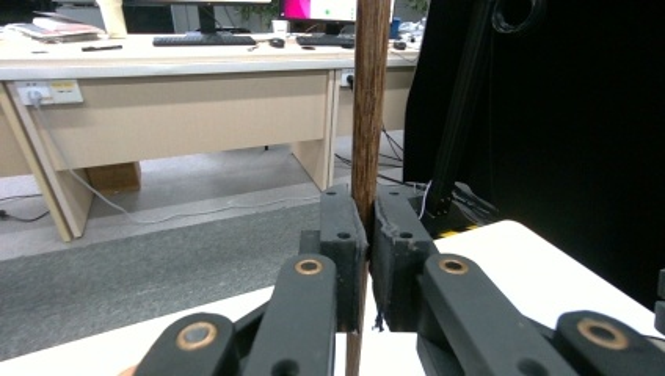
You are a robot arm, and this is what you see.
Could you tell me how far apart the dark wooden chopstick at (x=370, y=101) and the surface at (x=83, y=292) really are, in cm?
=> 151.0 cm
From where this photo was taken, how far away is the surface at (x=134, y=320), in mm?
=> 1134 mm
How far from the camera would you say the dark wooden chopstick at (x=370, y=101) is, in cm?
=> 8.7 cm
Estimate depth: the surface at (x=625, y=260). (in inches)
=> 41.8 in
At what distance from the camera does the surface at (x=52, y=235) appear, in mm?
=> 1478 mm
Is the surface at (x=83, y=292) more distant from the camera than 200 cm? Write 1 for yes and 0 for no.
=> 0
